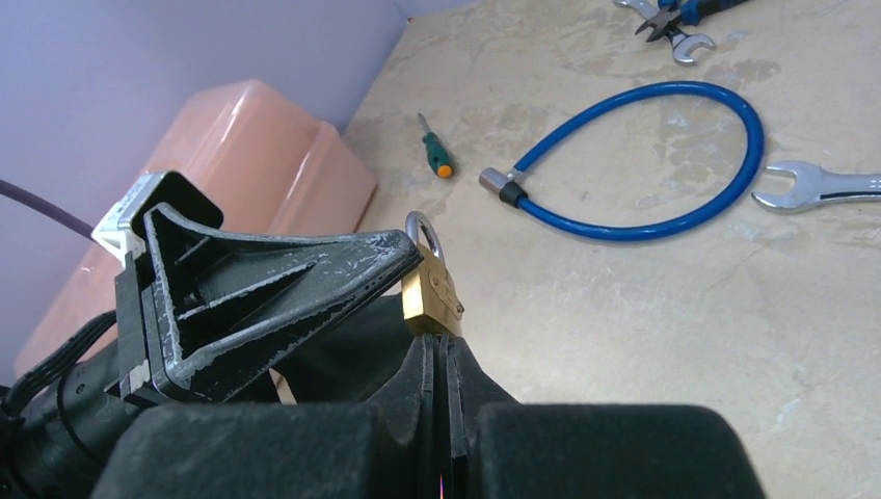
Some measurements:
fingertip distance (the small brass padlock @ [432, 306]): 1.0 centimeters
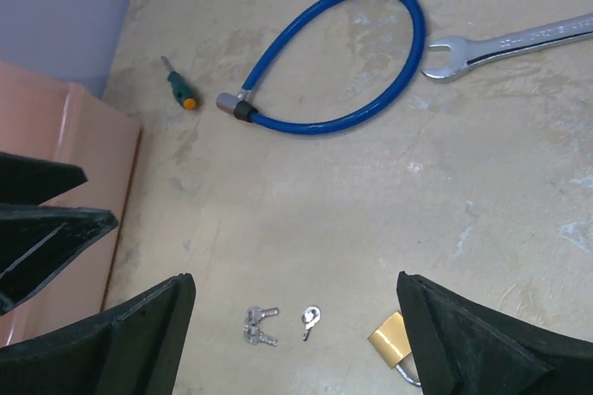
fingertip distance (the key @ [255, 337]): 27.2 centimeters
